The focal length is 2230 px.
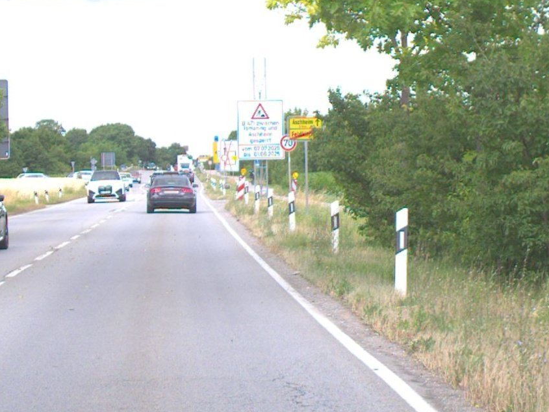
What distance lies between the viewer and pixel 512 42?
2490 cm

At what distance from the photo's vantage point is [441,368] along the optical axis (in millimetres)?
16555

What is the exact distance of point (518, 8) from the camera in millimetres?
27689

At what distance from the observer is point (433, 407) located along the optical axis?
1409 centimetres

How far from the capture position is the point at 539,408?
1255cm

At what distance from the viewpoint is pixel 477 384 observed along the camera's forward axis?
15.1 meters

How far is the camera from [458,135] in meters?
29.8

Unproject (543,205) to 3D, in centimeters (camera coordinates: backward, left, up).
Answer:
(-2359, -283, 0)

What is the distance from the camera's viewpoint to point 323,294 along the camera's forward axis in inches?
1052

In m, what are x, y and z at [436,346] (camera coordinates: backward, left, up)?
(-17.79, -1.29, -1.10)

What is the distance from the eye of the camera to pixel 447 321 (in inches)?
742
